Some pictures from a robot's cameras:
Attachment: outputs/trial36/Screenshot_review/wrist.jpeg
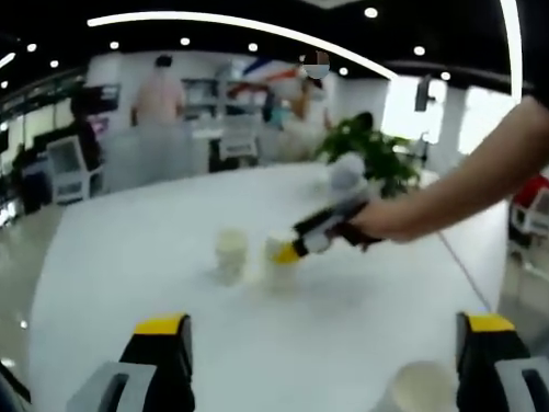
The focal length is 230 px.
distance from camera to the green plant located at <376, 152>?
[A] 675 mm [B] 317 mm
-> [A]
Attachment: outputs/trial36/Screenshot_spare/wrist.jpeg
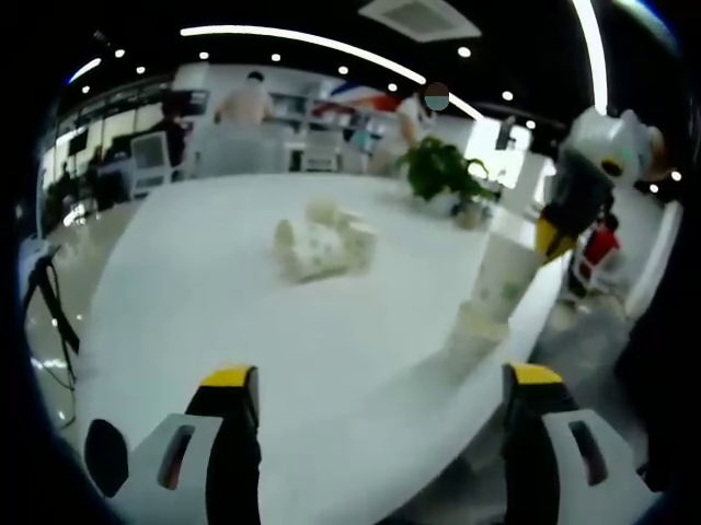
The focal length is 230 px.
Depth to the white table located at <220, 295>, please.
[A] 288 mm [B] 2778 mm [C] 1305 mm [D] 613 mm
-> [A]
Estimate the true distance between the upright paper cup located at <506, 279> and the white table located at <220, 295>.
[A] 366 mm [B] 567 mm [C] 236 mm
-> [A]
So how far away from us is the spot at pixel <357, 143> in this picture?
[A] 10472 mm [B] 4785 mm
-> [B]
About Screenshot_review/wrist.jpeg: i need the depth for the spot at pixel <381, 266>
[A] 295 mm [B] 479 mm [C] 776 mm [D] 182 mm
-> [B]
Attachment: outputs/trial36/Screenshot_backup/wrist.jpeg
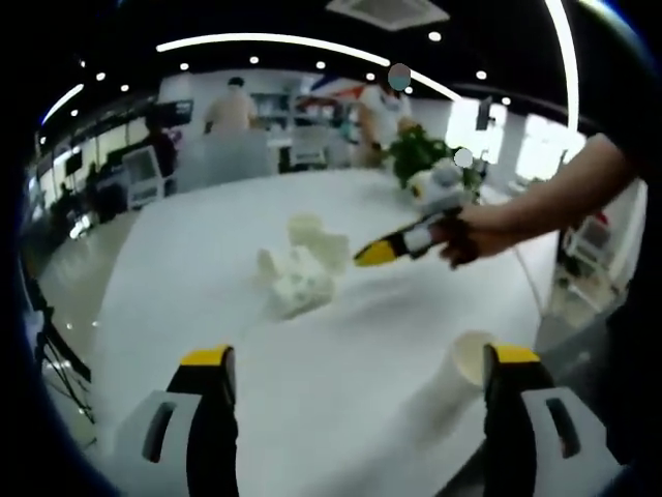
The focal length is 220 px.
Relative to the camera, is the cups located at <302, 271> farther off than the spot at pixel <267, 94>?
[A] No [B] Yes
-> [A]
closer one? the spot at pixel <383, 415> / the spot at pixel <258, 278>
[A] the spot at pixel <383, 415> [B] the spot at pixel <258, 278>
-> [A]
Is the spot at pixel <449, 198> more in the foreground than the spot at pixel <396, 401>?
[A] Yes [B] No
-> [B]
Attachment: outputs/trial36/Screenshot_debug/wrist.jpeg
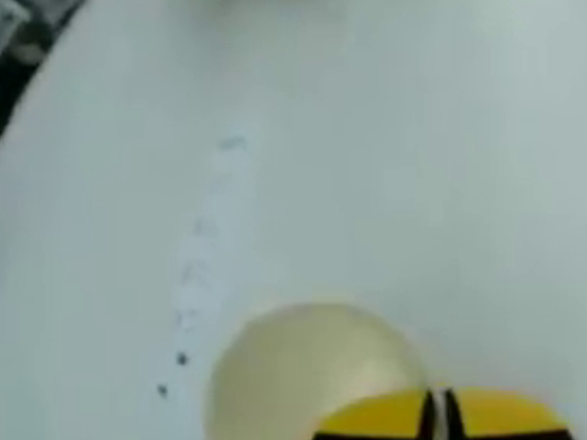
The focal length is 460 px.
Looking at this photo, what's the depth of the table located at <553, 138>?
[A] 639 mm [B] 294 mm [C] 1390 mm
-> [B]
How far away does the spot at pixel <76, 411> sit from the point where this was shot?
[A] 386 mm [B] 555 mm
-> [A]
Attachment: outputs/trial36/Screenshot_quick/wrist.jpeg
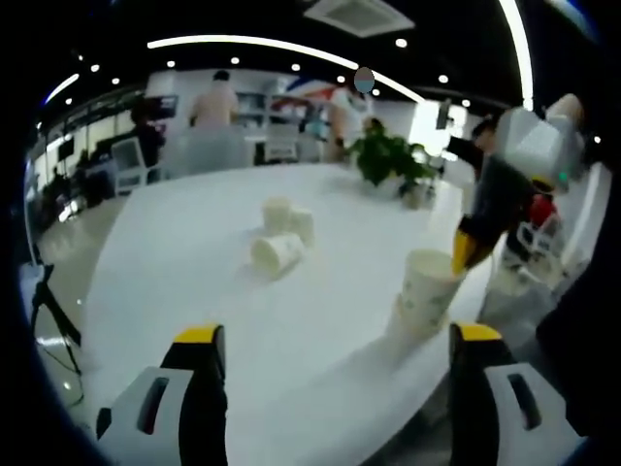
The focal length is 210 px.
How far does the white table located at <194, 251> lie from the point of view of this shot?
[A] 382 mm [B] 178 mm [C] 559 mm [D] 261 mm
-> [A]
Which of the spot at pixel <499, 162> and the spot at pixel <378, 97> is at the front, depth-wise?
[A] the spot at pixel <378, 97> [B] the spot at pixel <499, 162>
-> [B]
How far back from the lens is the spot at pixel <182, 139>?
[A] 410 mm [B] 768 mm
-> [B]
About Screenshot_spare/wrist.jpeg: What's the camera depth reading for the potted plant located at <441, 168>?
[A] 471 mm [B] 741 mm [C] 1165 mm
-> [B]
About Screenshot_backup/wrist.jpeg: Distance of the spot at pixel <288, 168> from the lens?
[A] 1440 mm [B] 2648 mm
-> [B]
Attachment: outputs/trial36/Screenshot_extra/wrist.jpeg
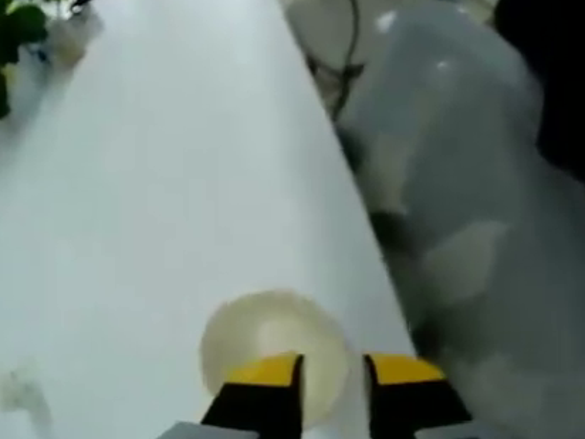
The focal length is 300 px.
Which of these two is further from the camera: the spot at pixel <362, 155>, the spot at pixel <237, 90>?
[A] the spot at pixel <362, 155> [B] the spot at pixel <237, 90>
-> [B]
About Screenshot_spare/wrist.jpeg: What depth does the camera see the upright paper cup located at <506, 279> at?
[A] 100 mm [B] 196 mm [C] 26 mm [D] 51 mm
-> [B]
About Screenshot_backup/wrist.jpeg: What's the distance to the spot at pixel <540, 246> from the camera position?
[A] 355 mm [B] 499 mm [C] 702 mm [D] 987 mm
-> [C]
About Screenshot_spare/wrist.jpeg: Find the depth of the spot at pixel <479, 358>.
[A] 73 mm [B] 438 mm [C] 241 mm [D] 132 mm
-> [C]
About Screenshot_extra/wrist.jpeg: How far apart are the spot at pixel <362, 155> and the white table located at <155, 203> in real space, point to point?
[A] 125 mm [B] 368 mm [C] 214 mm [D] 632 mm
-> [C]
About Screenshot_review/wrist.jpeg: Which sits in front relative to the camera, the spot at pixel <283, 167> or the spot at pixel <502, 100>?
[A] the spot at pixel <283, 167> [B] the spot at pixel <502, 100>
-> [A]
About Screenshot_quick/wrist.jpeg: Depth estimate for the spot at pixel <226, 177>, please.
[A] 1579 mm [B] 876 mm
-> [B]
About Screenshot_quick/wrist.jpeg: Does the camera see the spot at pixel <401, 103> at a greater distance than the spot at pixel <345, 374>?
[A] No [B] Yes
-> [B]
